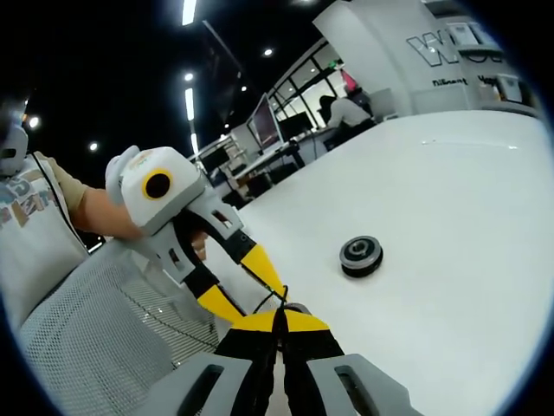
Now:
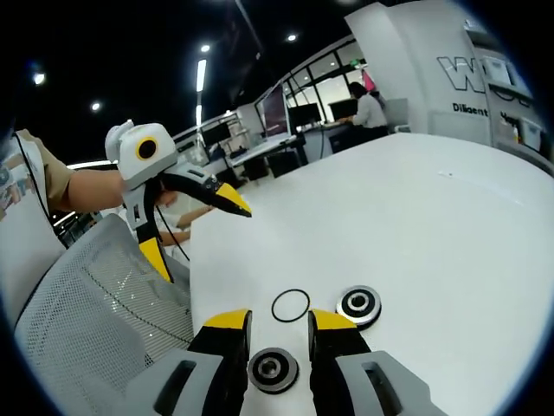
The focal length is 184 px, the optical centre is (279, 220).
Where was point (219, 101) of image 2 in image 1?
[212, 127]
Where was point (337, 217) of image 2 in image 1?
[334, 198]
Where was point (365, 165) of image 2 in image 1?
[356, 154]
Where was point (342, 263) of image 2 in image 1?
[342, 229]
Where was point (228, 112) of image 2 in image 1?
[222, 136]
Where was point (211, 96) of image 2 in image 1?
[203, 123]
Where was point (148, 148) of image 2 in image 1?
moved
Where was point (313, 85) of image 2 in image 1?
[299, 95]
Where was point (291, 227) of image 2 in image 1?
[295, 216]
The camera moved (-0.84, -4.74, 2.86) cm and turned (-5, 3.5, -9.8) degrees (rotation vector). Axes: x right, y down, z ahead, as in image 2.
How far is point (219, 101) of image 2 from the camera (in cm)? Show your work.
Same point in image 1: (212, 127)
Lens distortion: too large to triangulate
Depth ≈ 367.1 cm
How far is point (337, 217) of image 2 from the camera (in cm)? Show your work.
Same point in image 1: (334, 198)
Lens distortion: small
Without the rotation = (334, 198) rotated by (5, -3.5, 9.8) degrees = (327, 191)
Disparity in y = 191 - 217 = -26 px
Pixels from centre = 191 - 220 = -29 px
Depth = (focal length * move down - pixels from centre * move ahead) / disparity = (184 * (-4.74) - (-29) * 2.86) / (-26) = (-872.16 - (-82.94)) / (-26) = -789.22 / (-26) = 30.4 cm
